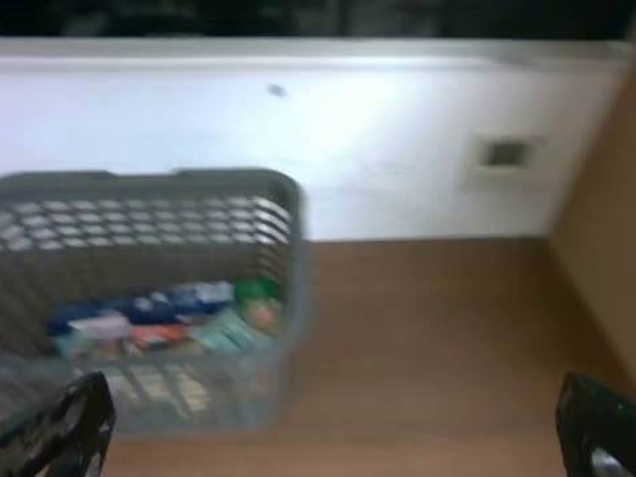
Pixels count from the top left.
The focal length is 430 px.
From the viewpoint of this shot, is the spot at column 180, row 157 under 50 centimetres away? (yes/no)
no
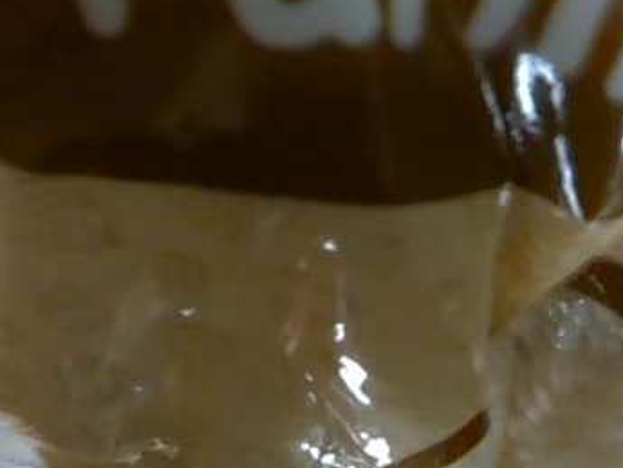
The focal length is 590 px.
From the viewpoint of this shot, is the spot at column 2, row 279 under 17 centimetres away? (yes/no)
yes
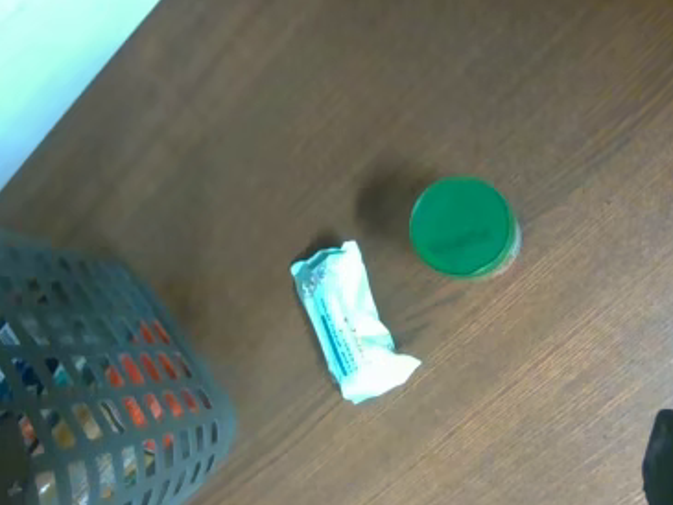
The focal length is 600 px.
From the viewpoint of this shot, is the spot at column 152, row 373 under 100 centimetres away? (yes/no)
yes
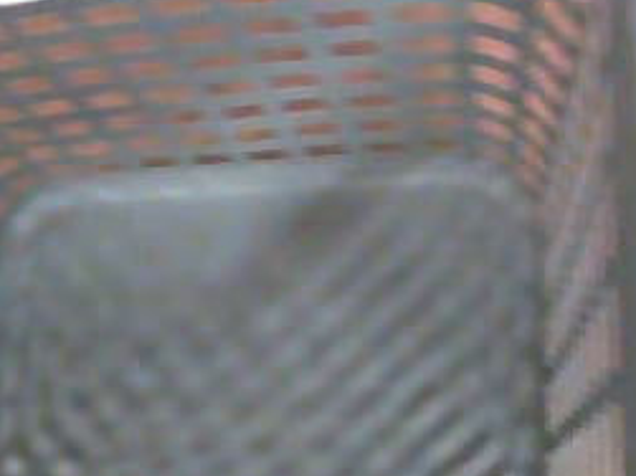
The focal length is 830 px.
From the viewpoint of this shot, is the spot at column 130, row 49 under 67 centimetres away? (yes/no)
yes
